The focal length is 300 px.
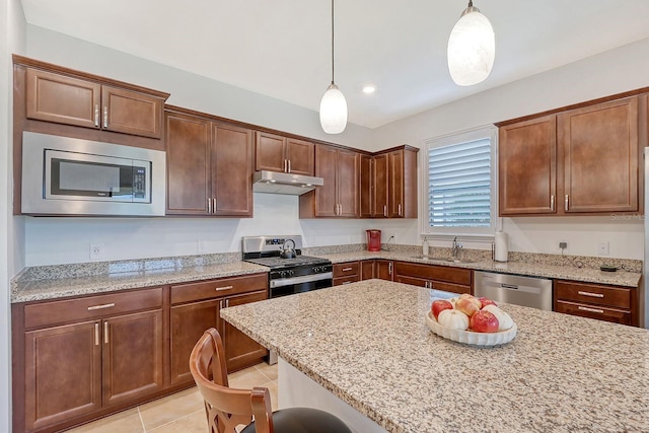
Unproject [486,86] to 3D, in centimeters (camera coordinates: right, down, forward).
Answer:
(184, -148, 345)

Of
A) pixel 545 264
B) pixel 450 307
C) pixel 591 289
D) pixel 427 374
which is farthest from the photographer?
pixel 545 264

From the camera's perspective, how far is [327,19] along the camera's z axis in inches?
89.7

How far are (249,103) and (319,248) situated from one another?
6.65ft

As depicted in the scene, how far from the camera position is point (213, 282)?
8.55 ft

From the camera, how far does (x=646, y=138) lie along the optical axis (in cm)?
233

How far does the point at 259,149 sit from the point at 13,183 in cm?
190

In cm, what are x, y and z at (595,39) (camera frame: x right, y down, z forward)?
(229, -150, 254)

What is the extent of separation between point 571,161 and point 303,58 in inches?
102

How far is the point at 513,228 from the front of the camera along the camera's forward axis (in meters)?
3.31

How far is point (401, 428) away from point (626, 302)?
2.56m

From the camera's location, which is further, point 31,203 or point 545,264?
point 545,264

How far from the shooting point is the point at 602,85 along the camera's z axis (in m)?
2.76

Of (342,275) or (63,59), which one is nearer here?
(63,59)

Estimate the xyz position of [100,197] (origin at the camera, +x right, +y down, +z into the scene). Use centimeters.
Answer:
(-162, -14, 219)

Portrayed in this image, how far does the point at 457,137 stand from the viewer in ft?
12.5

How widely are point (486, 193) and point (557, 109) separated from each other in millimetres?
1091

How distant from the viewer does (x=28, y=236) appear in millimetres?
2279

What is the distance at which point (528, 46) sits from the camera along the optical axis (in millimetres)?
2621

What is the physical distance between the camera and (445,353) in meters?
1.03

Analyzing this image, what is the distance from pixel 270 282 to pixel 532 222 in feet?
9.13

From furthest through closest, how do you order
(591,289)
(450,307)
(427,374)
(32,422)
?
1. (591,289)
2. (32,422)
3. (450,307)
4. (427,374)

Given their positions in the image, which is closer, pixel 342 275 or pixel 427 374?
pixel 427 374
